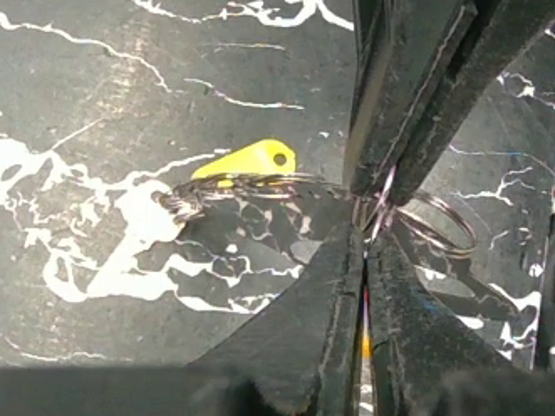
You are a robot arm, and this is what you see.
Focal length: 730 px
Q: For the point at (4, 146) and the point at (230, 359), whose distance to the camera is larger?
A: point at (4, 146)
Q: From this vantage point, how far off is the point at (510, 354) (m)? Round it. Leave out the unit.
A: 0.33
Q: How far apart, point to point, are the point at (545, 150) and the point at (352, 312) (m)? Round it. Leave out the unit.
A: 0.28
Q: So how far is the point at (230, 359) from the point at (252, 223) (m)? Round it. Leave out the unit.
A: 0.24
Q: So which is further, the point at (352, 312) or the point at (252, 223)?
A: point at (252, 223)
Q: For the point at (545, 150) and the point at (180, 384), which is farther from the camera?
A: point at (545, 150)
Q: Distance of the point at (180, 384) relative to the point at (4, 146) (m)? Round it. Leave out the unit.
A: 0.30
